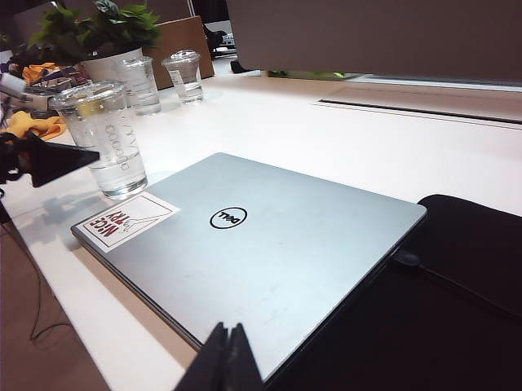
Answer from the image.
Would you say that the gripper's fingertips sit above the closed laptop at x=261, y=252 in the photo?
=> No.
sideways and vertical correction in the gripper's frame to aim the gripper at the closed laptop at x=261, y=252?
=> To line the gripper up with the closed laptop at x=261, y=252 in its own frame, it should move 0.1cm to the right and 13.5cm down.
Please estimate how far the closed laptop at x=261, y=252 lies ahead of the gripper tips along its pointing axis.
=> The gripper's remaining advance to be level with the closed laptop at x=261, y=252 is 19.3cm.
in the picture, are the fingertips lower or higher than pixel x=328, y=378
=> In the picture, the fingertips appear higher than pixel x=328, y=378.
